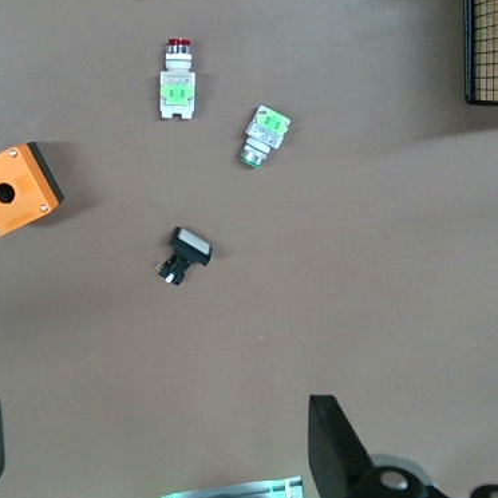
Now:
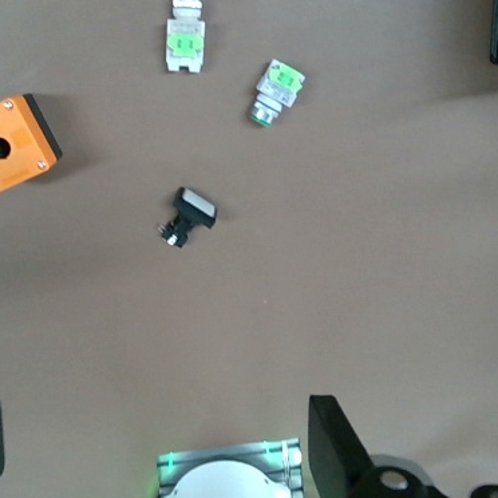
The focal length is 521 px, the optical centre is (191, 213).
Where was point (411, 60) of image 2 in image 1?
[390, 103]
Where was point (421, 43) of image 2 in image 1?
[398, 87]
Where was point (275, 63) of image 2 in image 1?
[262, 109]
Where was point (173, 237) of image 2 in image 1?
[170, 275]
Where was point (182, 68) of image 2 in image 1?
[175, 116]
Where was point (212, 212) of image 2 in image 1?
[207, 250]
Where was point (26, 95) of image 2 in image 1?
[29, 144]
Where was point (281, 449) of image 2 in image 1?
[284, 487]
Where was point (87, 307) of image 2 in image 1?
[89, 345]
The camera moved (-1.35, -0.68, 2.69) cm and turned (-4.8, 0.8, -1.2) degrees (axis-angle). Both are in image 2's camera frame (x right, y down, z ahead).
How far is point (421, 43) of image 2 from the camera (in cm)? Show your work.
Match in image 1: (398, 87)
Lens distortion: small
With the camera's turn undone = (398, 87) rotated by (4.8, -0.8, 1.2) degrees = (398, 45)
Shift in x = 398 - 421 = -23 px
Pixels from centre = 398 - 191 = 207 px
Depth = (focal length · move right - pixels from centre · move ahead) / shift = (521 · (-1.35) - 207 · 2.69) / (-23) = (-703.35 - 556.83) / (-23) = -1260.18 / (-23) = 54.8 cm
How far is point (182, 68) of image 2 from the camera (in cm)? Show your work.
Match in image 1: (175, 116)
Lens distortion: small
With the camera's turn undone = (175, 116) rotated by (4.8, -0.8, 1.2) degrees = (170, 70)
Shift in x = 170 - 182 = -12 px
Pixels from centre = 170 - 191 = -21 px
Depth = (focal length · move right - pixels from centre · move ahead) / shift = (521 · (-1.35) - (-21) · 2.69) / (-12) = (-703.35 - (-56.49)) / (-12) = -646.86 / (-12) = 53.9 cm
